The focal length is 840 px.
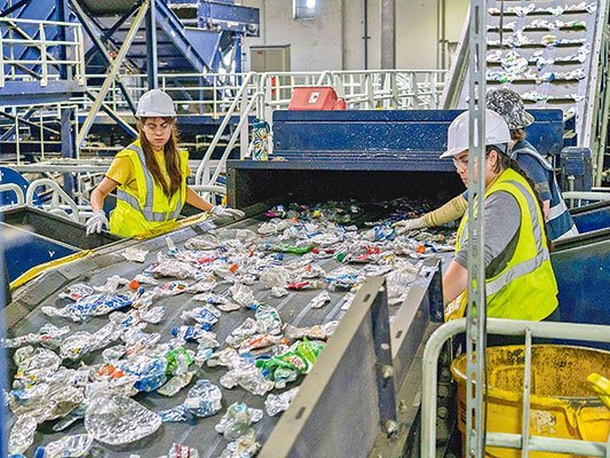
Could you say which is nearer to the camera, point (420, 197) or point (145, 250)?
point (145, 250)

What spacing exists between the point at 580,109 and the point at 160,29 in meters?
7.92

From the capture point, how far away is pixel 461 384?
2782 millimetres

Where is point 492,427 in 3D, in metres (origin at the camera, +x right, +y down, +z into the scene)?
(0.60, 0.64, 2.69)

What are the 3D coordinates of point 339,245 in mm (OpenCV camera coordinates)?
(191, 92, 4662)

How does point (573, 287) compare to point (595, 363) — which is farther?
point (573, 287)

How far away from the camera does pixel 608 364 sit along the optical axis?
3.04 m

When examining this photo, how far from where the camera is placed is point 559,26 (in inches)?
359

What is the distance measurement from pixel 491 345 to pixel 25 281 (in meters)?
1.99

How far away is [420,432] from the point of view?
2.60 m

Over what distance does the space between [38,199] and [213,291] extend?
691 centimetres

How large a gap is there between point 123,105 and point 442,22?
30.9ft

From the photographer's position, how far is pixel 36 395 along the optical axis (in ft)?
8.49

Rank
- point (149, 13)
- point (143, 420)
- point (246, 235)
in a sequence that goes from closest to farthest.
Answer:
point (143, 420) → point (246, 235) → point (149, 13)

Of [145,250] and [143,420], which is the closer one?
[143,420]

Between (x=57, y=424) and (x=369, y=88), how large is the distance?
895 cm

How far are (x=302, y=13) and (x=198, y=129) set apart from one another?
794cm

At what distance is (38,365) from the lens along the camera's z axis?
2.85 m

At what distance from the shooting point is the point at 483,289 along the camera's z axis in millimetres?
2021

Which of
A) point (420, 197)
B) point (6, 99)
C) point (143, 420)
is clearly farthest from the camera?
point (6, 99)

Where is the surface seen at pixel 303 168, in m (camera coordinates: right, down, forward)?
(-0.01, -0.39, 5.39)

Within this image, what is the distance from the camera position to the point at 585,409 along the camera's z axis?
2.56 meters

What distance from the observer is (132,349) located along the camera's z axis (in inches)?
117
